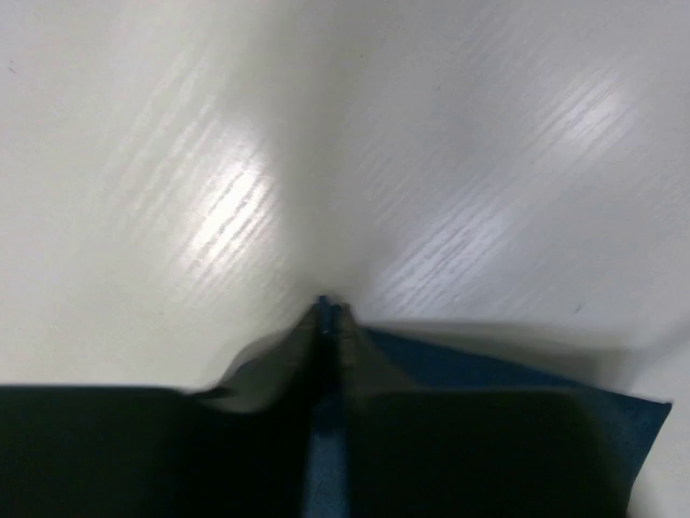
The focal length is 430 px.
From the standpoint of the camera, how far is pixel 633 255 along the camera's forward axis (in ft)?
0.458

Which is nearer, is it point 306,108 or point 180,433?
point 180,433

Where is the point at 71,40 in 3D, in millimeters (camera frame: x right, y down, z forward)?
(-72, -58, 110)

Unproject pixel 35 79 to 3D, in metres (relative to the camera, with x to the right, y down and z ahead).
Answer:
(-0.085, -0.050, 0.114)

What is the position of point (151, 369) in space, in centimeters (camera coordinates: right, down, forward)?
(-7.5, 4.1, 16.3)

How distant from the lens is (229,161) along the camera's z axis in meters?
0.125

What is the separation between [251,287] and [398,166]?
6.4 centimetres

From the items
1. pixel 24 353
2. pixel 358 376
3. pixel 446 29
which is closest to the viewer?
pixel 358 376

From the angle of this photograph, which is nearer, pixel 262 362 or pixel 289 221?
pixel 262 362

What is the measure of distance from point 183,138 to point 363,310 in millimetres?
80

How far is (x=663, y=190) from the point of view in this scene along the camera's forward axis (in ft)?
0.424

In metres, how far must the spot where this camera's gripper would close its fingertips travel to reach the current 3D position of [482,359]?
0.061

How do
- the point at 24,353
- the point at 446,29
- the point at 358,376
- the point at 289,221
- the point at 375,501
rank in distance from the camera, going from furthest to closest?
the point at 24,353 > the point at 289,221 > the point at 446,29 > the point at 358,376 > the point at 375,501

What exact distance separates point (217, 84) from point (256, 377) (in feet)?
0.261

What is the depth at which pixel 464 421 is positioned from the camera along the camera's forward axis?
0.032 m

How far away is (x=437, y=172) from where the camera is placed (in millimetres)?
127

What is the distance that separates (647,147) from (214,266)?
138 millimetres

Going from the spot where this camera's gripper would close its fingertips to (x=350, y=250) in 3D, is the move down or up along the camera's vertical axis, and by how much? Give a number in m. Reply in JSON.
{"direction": "up", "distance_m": 0.021}

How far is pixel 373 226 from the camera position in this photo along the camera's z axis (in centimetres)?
13.5

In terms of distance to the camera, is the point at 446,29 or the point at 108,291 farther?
the point at 108,291

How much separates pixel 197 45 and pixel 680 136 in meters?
0.138

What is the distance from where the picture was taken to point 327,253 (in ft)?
0.458

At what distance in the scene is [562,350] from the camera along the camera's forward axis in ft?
0.521

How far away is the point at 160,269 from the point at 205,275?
0.015 meters

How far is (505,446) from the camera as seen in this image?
3.1 cm

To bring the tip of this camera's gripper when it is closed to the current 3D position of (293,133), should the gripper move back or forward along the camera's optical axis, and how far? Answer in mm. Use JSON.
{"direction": "back", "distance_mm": 28}

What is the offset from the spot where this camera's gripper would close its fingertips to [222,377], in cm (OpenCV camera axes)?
(-4.1, 2.8, 1.4)
